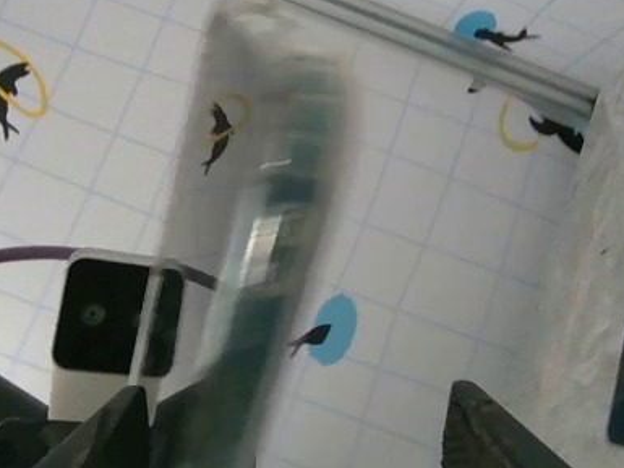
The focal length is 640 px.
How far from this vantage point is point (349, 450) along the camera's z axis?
749 mm

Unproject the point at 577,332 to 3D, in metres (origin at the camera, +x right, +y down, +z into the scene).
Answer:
(0.245, 0.090, 0.603)

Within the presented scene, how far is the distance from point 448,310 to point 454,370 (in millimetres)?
70

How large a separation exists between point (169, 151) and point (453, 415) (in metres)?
0.70

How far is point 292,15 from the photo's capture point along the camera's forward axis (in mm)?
779

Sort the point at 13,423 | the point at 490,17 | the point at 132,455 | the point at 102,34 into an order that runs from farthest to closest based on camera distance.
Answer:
the point at 102,34 > the point at 490,17 > the point at 13,423 > the point at 132,455

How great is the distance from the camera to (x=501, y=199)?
79.4 cm

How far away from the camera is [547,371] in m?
0.63

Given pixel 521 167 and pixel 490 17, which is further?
pixel 521 167

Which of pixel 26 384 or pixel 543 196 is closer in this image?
pixel 26 384

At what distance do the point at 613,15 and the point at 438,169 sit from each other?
0.26 metres

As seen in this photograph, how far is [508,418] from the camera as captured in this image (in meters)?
0.08

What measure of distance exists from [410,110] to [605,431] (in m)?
0.43

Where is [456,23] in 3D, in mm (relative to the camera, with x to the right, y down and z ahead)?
(173, -253, 753)

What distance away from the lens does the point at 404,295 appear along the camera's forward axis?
77.1cm

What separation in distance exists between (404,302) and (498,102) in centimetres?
28.0

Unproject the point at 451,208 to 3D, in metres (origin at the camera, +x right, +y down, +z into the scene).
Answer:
(0.170, -0.033, 0.787)

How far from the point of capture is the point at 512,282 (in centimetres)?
78.5

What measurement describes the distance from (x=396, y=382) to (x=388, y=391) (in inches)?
0.53

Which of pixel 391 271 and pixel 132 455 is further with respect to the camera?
pixel 391 271

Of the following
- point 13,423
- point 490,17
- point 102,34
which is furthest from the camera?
point 102,34

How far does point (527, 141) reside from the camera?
804 millimetres

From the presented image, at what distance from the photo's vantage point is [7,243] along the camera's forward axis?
72.8 centimetres
